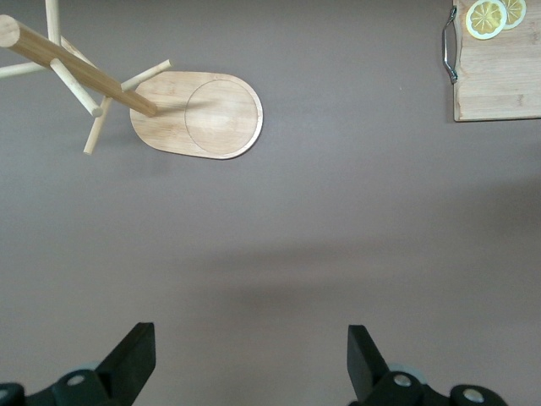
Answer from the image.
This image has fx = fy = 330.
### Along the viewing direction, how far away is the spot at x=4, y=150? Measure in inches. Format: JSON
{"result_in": 21.8}

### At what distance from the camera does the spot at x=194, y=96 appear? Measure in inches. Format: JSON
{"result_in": 21.0}

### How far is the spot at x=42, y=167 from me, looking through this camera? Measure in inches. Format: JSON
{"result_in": 21.9}

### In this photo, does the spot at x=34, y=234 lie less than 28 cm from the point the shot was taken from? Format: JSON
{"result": false}

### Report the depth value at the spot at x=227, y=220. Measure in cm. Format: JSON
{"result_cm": 55.5}

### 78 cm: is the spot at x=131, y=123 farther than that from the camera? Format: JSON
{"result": false}

